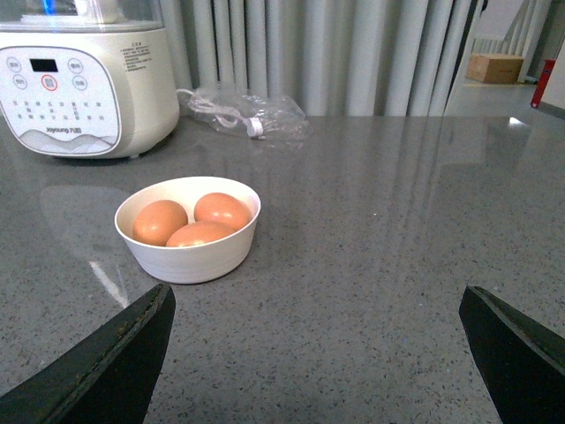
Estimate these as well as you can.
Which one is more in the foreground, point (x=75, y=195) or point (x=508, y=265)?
Point (x=508, y=265).
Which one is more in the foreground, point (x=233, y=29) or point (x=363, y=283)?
Point (x=363, y=283).
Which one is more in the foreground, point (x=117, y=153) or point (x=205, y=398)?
Point (x=205, y=398).
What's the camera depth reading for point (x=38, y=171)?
18.4 inches.
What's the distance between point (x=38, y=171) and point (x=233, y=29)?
16.1 inches.
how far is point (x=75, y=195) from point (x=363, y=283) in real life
13.5 inches.
